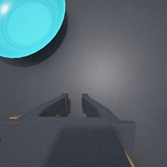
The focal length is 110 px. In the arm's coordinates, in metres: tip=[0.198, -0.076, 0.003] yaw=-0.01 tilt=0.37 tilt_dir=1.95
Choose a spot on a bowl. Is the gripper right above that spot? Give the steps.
Bowl: at (19, 25)
Going straight down, the gripper lands at: (77, 98)
Offset right in the picture ≈ -0.121 m
Offset up in the picture ≈ 0.145 m
Picture right, in the arm's axes = (cos(yaw), sin(yaw)) = (cos(-0.01), sin(-0.01)) = (1.000, -0.010)
Picture up, in the arm's axes = (-sin(yaw), cos(yaw)) = (0.010, 1.000)
Move = offset right * picture right + offset up * picture up = -0.121 * (1.000, -0.010) + 0.145 * (0.010, 1.000) = (-0.120, 0.146) m
New position = tip + move = (0.198, -0.076) + (-0.120, 0.146) = (0.078, 0.070) m
Length of the move = sqrt((-0.120)^2 + 0.146^2) = 0.189 m
Lined up (within 0.02 m)? 0.189 >= 0.02, so no
